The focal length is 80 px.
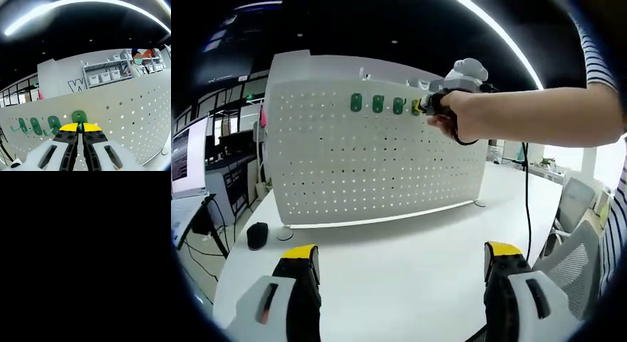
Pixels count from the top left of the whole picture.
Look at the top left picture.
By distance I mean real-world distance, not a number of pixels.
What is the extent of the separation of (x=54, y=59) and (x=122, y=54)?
2.660 m

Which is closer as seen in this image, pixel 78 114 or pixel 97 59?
pixel 78 114

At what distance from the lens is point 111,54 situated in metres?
2.810

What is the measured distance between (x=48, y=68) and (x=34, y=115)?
293.3 centimetres

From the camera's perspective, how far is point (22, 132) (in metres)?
0.120

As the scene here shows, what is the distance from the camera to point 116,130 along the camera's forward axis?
11.9 centimetres

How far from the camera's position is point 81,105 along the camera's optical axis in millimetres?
123

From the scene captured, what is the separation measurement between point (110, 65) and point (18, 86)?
4877 mm

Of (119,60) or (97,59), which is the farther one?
(97,59)

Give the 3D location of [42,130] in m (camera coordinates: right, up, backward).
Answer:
(-0.090, -0.097, -0.120)

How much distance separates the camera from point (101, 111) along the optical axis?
0.401 ft

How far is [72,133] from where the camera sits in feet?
0.226

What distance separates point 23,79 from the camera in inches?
124.07

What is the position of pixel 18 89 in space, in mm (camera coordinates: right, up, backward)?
(-3883, -210, -3086)

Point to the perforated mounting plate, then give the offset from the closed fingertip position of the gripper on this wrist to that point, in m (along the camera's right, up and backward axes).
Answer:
[132, 117], offset (0.094, -0.004, 0.007)

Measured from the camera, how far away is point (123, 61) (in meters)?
2.308

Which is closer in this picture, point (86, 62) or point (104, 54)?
point (86, 62)

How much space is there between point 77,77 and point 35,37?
1.993 metres
